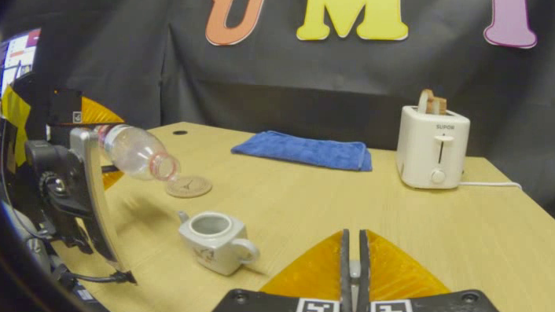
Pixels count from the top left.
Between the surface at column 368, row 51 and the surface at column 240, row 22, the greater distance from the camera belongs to the surface at column 240, row 22.
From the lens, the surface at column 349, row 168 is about fifty-six centimetres away.
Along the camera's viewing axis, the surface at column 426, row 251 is twenty-six centimetres out.
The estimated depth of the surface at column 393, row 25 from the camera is fifty-four centimetres.
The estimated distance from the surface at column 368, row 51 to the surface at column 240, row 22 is fifty-three centimetres.
